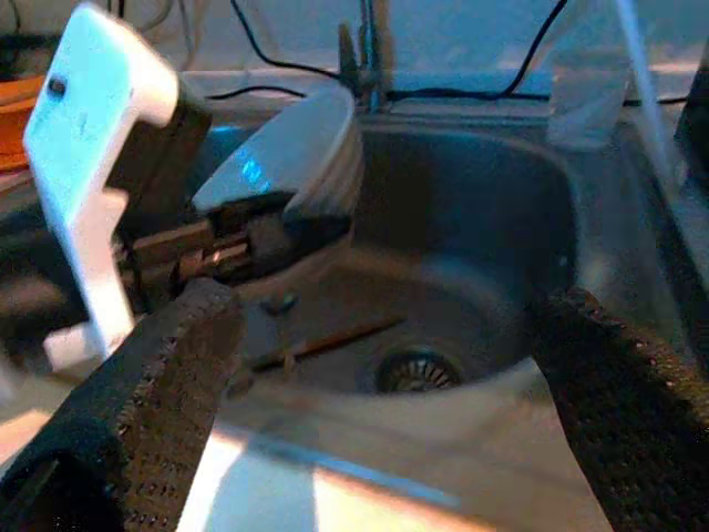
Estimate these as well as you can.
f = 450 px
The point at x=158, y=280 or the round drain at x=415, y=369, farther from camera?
The round drain at x=415, y=369, by depth.

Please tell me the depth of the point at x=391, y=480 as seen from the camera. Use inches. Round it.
Its depth is about 6 inches.

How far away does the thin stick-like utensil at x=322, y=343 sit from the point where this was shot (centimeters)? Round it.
The thin stick-like utensil at x=322, y=343 sits about 46 centimeters away.

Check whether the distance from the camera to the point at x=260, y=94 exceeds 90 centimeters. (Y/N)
N.

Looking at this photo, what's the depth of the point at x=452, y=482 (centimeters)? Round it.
Somewhere near 15 centimeters.

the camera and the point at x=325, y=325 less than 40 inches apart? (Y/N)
Y.

